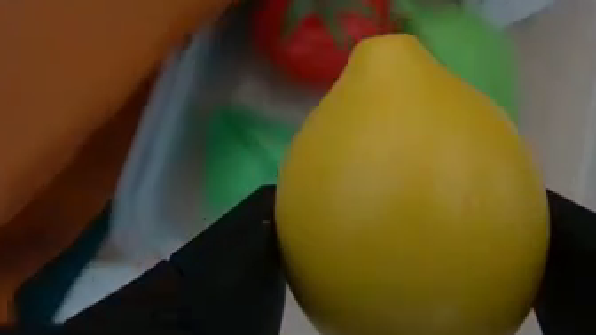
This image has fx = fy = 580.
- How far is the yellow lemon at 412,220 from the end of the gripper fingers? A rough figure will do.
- 32 mm
